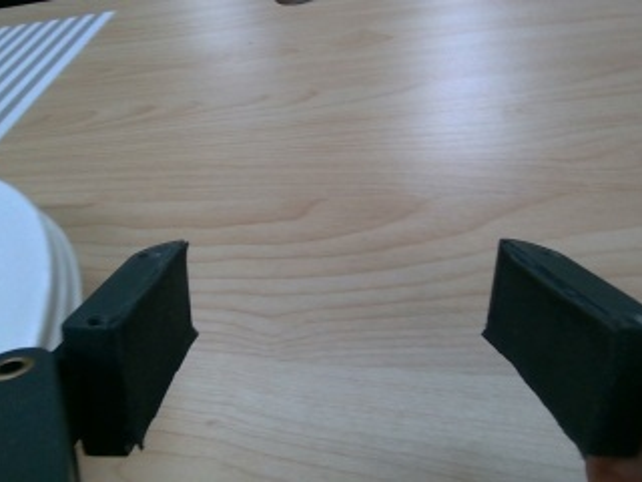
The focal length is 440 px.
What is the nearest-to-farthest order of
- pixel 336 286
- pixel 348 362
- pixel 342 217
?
pixel 348 362 < pixel 336 286 < pixel 342 217

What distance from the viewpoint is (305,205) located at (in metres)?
0.218

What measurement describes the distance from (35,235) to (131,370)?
123 mm

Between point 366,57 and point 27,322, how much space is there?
25.3cm

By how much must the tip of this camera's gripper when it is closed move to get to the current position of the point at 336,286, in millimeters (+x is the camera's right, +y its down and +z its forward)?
(2, 13, 73)

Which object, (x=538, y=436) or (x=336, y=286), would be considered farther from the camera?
(x=336, y=286)

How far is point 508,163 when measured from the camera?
0.213 metres

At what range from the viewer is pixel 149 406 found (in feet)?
0.247

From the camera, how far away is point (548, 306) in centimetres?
7.7

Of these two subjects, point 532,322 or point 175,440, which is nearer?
point 532,322

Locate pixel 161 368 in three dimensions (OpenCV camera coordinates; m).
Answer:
(-0.030, 0.024, 0.080)

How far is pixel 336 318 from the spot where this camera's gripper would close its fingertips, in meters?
0.068

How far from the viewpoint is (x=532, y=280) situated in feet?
0.267

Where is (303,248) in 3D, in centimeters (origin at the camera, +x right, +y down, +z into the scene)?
(-0.8, 0.3, 20.2)

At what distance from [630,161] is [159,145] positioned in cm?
25.5

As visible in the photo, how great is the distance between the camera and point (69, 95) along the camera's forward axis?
0.340 metres

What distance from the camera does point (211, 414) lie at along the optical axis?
159 mm

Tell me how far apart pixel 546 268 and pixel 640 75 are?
22.3 centimetres

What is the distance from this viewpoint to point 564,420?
7.6 centimetres

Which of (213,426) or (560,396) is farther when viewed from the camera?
(213,426)

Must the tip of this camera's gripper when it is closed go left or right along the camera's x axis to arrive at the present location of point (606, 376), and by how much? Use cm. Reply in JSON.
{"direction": "right", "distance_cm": 3.8}

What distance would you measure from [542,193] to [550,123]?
51 mm

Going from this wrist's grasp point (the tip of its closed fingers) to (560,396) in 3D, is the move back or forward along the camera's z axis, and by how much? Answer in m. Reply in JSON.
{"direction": "back", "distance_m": 0.036}

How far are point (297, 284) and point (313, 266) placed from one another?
1.1 cm

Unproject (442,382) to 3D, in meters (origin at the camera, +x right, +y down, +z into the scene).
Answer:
(0.042, 0.049, 0.153)

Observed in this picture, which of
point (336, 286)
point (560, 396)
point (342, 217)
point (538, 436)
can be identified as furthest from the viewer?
point (342, 217)

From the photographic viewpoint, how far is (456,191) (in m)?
0.208
